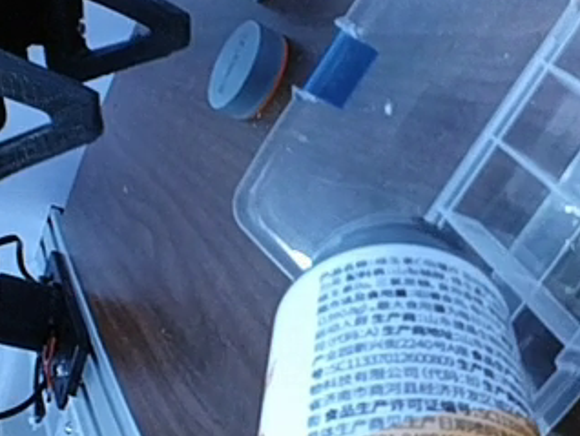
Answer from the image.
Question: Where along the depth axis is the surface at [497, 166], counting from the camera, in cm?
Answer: The distance from the camera to the surface at [497, 166] is 16.5 centimeters.

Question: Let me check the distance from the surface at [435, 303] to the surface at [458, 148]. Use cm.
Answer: A string stretched from the surface at [435, 303] to the surface at [458, 148] would measure 10.3 centimeters.

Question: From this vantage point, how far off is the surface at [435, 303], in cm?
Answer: The camera is separated from the surface at [435, 303] by 10.4 centimeters.

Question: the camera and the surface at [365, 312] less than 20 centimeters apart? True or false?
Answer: True

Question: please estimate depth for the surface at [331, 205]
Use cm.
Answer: In this image, the depth of the surface at [331, 205] is roughly 24.3 centimeters.

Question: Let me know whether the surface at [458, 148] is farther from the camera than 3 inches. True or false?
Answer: True

